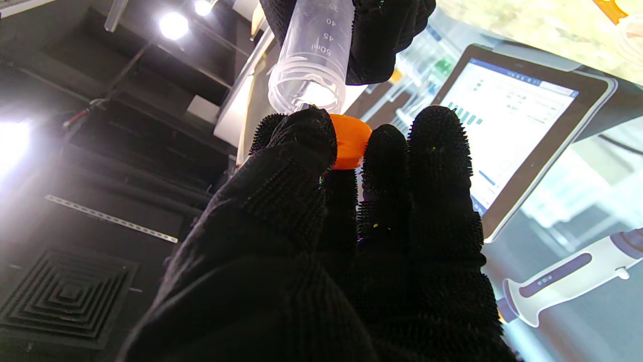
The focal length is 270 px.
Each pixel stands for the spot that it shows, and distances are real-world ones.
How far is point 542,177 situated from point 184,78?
15.324 ft

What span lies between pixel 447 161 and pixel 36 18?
15.128ft

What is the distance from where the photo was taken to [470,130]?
2.200 feet

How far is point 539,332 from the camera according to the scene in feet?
1.44

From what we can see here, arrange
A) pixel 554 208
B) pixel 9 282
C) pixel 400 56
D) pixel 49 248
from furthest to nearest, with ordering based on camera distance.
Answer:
1. pixel 49 248
2. pixel 9 282
3. pixel 400 56
4. pixel 554 208

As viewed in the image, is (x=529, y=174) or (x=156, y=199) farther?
(x=156, y=199)

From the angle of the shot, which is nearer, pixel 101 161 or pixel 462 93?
pixel 462 93

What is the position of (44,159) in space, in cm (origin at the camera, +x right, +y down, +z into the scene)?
(-245.9, -18.9, 242.4)

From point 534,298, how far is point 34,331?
222.0 cm

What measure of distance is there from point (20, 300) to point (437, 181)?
2331 millimetres

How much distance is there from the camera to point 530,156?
1.796ft

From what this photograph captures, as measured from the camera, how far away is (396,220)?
11.6 centimetres

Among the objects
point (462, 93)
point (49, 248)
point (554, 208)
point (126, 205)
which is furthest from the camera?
point (126, 205)

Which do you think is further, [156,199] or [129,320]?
[156,199]

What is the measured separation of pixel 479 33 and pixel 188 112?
13.204ft

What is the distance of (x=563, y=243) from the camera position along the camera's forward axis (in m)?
0.46

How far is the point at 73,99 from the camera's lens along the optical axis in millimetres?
3081

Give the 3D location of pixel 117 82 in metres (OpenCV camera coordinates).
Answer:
(-2.587, -1.255, 3.504)

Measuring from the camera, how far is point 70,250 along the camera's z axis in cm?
190.6

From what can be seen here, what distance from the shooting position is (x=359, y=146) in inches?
5.00

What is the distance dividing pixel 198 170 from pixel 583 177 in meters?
3.91

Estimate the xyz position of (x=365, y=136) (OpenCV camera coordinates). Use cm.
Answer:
(2.2, -2.1, 12.9)

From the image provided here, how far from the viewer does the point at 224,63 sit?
420.9 cm
